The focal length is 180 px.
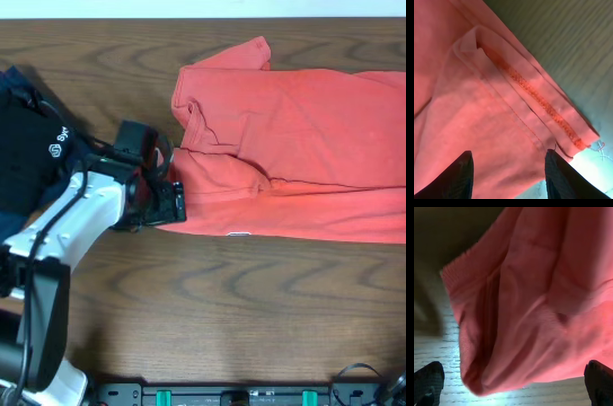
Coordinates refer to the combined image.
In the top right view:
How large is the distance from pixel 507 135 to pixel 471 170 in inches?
2.87

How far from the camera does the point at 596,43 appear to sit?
14.1cm

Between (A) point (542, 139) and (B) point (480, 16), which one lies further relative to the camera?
(A) point (542, 139)

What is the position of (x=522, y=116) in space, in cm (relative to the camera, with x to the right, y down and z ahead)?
(0.8, 1.5, 15.8)

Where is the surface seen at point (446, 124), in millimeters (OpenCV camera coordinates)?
(-60, 23, 161)

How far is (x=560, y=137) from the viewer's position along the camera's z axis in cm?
16.1

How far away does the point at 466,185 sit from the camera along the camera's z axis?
0.079 m

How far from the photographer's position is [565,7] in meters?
0.136

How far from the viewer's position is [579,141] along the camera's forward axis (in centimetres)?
16.1

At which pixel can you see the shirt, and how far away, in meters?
(498, 94), 0.153 meters

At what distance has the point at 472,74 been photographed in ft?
0.491

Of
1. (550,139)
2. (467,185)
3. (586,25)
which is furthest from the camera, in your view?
(550,139)

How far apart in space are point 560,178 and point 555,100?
0.089 metres

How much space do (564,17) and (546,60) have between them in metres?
0.034

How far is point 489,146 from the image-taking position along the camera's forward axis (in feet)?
0.544

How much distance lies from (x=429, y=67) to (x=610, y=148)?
17.3 cm

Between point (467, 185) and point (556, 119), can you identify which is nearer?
point (467, 185)

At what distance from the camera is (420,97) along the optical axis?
0.511 ft
